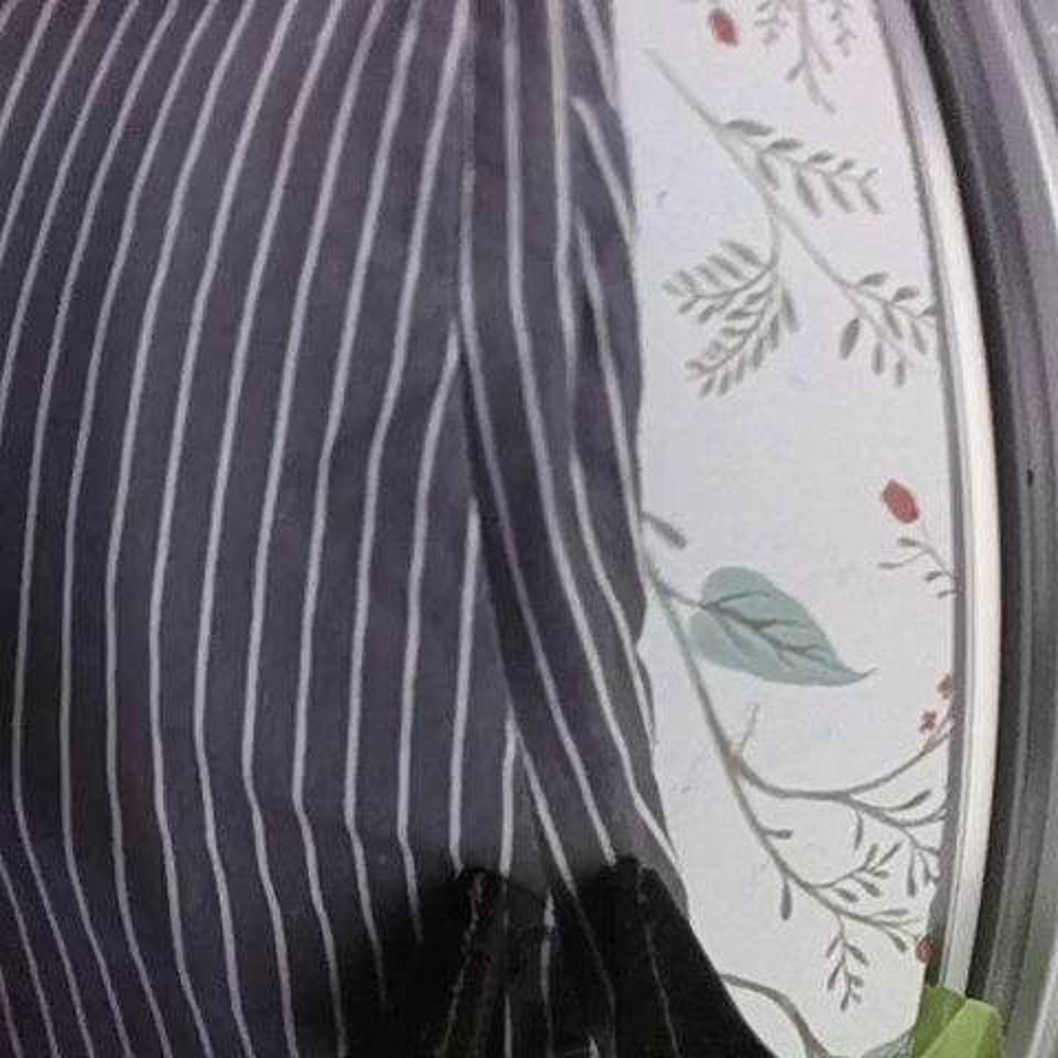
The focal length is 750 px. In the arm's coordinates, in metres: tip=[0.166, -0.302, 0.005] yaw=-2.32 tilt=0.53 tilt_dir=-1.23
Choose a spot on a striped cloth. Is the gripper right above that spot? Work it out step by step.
Striped cloth: at (252, 585)
Where the gripper would land: (560, 896)
Gap right in the picture ≈ -0.039 m
Gap up in the picture ≈ 0.043 m
Picture right, in the arm's axes = (cos(yaw), sin(yaw)) = (cos(-2.32), sin(-2.32)) = (-0.681, -0.732)
Picture up, in the arm's axes = (-sin(yaw), cos(yaw)) = (0.732, -0.681)
Move = gap right · picture right + gap up · picture up = -0.039 · (-0.681, -0.732) + 0.043 · (0.732, -0.681) = (0.058, -0.001) m
New position = tip + move = (0.166, -0.302) + (0.058, -0.001) = (0.224, -0.303) m
Distance to move = √(0.058² + (-0.001)²) = 0.058 m
Lined up (within 0.02 m)? 0.058 ≥ 0.02, so no
